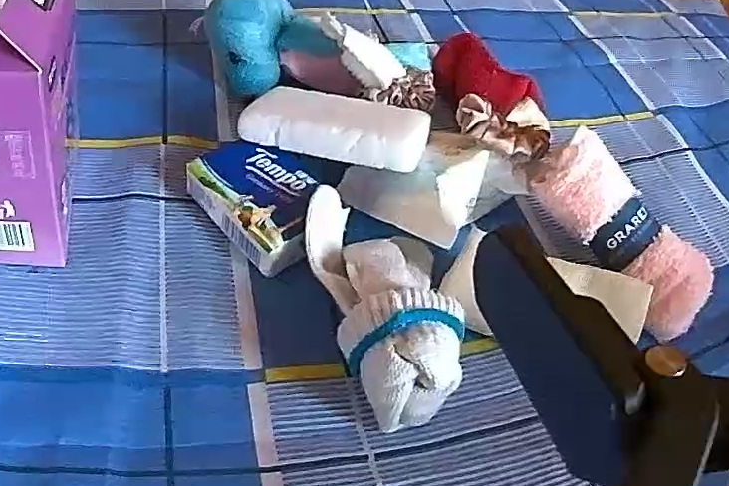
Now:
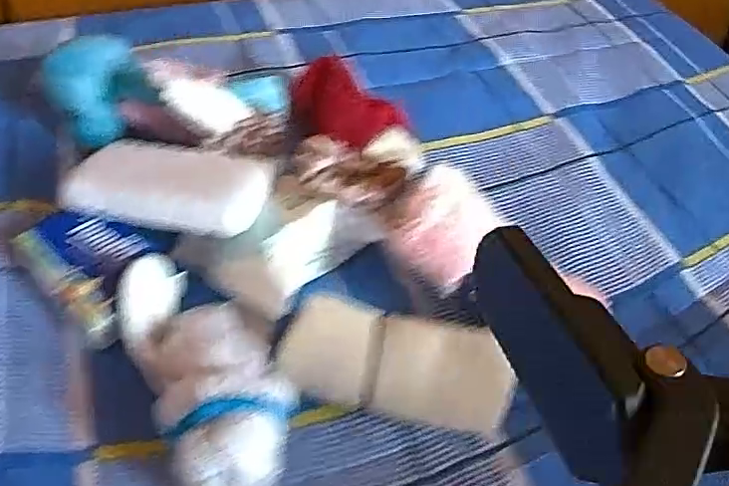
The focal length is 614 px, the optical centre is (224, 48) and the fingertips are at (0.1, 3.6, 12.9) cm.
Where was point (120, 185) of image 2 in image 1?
[296, 121]
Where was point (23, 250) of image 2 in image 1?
[194, 177]
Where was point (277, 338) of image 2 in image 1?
[438, 273]
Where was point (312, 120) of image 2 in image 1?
[453, 87]
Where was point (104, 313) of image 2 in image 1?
[279, 238]
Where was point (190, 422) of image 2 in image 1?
[381, 334]
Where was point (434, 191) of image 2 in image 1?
[578, 149]
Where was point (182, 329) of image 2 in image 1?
[352, 258]
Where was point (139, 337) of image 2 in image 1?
[317, 261]
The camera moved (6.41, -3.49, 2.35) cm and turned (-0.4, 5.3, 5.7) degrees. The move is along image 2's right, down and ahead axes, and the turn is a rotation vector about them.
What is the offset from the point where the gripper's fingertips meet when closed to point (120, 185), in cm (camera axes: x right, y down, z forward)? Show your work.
Match in image 1: (296, 121)
Lens distortion: small
With the camera's turn undone = (296, 121) rotated by (0.4, -5.3, -5.7) degrees = (246, 112)
Shift in x = 246 - 120 = 126 px
Pixels from centre = 246 - 224 = 22 px
Depth = (focal length * move right - pixels from centre * move ahead) / shift = (614 * 6.41 - 22 * 2.35) / 126 = (3935.74 - 51.7) / 126 = 3884.04 / 126 = 30.8 cm
Right of the camera ≈ -5.4 cm
Down from the camera ≈ 7.1 cm
From the fingertips = (right, down, depth) - fingertips = (-5.4, 7.1, 30.8) - (0.1, 3.6, 12.9) = (-5.5, 3.5, 17.9) cm
Would the fingertips close on that exact spot? no
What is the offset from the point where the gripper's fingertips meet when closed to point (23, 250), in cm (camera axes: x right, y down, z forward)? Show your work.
Match in image 1: (194, 177)
Lens distortion: too large to triangulate
Depth by eye ≈ 29.1 cm
Right of the camera ≈ -10.3 cm
Down from the camera ≈ 10.4 cm
From the fingertips = (right, down, depth) - fingertips = (-10.3, 10.4, 29.1) - (0.1, 3.6, 12.9) = (-10.4, 6.8, 16.2) cm
Would the fingertips close on that exact spot? no
